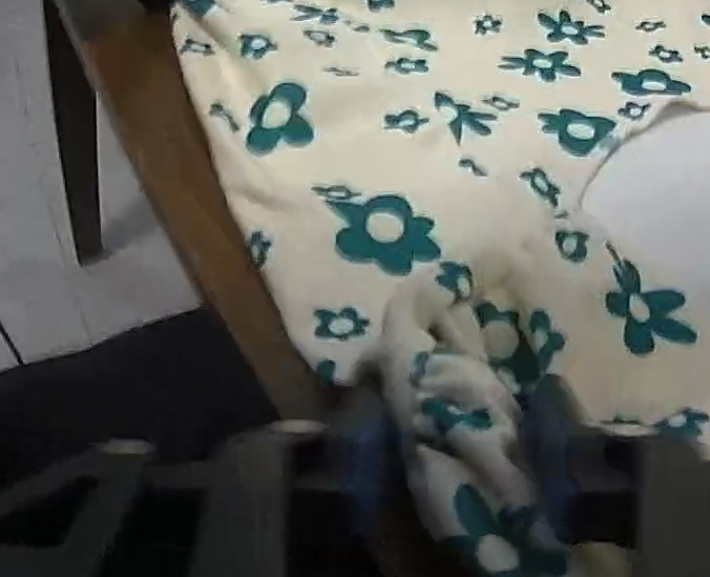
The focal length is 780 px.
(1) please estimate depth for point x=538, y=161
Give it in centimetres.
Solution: around 24.9cm
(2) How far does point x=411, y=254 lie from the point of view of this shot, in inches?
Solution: around 8.3in
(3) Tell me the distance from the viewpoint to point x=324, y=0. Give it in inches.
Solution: around 13.1in
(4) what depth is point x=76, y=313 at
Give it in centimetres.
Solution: around 117.9cm
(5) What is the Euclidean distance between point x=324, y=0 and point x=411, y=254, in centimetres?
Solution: around 17.4cm
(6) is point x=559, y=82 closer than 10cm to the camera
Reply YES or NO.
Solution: NO
